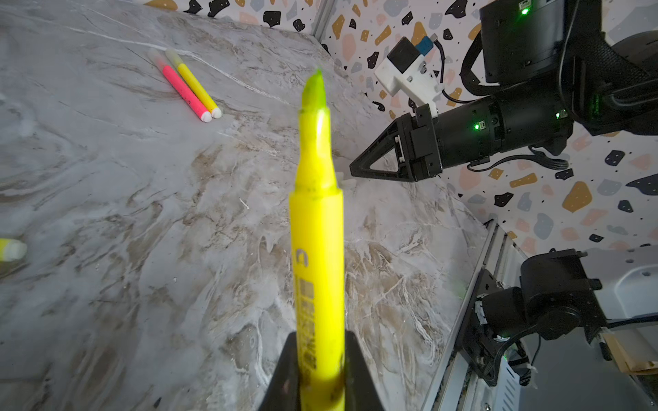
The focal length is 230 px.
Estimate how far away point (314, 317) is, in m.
0.061
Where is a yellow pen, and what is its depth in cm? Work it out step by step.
Location: (316, 197)
Edges: (291, 241), (343, 240)
Size in the image = √((343 − 291)² + (241 − 240)²) = 52 px
Actual size ≈ 1.4 cm
Depth = focal length × actual size / size in the image = 230 × 1.4 / 52 = 6.2 cm
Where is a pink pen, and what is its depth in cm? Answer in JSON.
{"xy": [156, 57], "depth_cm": 34.9}
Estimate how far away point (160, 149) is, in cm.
27.9
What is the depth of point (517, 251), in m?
0.586
